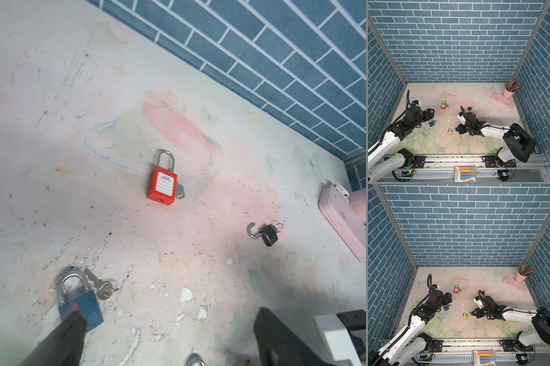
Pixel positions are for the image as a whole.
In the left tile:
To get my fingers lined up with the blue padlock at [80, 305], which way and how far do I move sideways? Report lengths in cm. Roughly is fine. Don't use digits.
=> Nine centimetres left.
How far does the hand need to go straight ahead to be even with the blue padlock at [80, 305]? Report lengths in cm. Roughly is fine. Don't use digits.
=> Nine centimetres.
